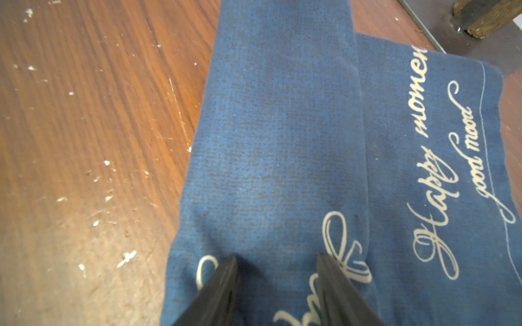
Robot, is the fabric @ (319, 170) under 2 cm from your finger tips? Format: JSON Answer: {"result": false}
